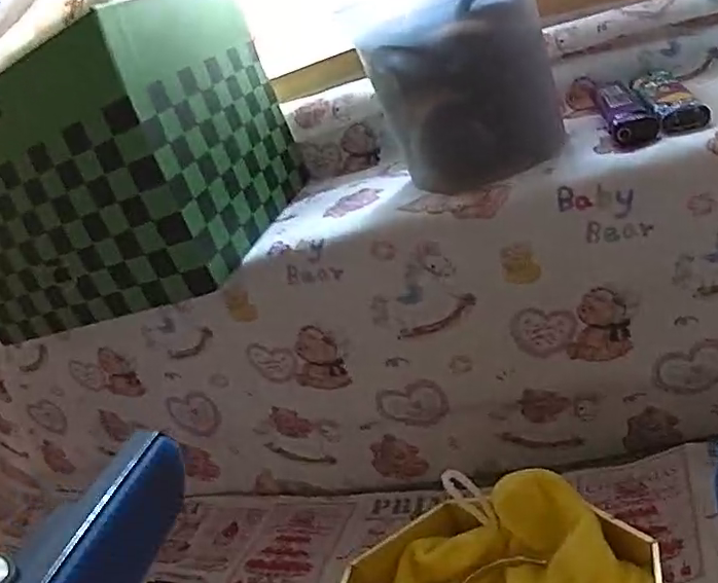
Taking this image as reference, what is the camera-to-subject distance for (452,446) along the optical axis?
1.017ft

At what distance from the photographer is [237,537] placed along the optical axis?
0.340 meters

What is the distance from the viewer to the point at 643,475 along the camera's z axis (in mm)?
258

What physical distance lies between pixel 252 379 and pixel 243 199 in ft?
0.299

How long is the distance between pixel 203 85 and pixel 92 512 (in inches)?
9.42

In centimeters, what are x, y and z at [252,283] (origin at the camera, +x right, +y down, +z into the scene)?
(-4.9, -0.3, 29.0)

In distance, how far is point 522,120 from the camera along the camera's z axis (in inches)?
9.89

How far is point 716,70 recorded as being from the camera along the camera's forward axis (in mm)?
272

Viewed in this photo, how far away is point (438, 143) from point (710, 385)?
16.6 centimetres

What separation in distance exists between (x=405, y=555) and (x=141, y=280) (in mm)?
165

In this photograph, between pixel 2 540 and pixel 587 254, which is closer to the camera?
pixel 587 254

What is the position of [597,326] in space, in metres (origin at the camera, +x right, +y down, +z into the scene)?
(0.102, 0.016, 0.257)

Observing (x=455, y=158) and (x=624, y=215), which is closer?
(x=624, y=215)

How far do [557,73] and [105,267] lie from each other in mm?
251

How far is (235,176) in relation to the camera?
299 millimetres

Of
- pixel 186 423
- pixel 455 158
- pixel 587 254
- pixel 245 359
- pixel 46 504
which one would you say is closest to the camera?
pixel 587 254

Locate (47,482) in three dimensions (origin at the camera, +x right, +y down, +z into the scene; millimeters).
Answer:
(-249, 151, 440)

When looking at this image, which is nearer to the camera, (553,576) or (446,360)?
(553,576)

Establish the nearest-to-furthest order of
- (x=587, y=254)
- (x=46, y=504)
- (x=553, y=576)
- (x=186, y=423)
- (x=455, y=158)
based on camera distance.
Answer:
(x=553, y=576) < (x=587, y=254) < (x=455, y=158) < (x=186, y=423) < (x=46, y=504)

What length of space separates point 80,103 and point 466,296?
183 mm

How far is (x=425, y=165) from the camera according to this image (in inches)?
10.70

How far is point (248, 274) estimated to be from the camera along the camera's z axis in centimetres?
28.9

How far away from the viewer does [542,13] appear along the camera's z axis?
1.110ft
